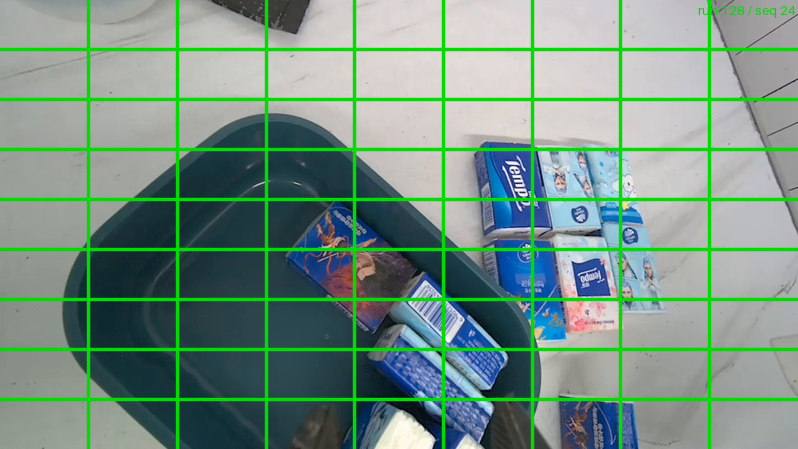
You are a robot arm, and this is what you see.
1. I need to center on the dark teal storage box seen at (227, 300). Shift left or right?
Left
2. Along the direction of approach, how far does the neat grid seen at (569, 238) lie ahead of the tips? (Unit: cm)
Approximately 20.7 centimetres
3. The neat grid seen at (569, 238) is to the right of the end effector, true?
Yes
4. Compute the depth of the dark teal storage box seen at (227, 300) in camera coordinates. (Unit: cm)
Approximately 24.8 centimetres
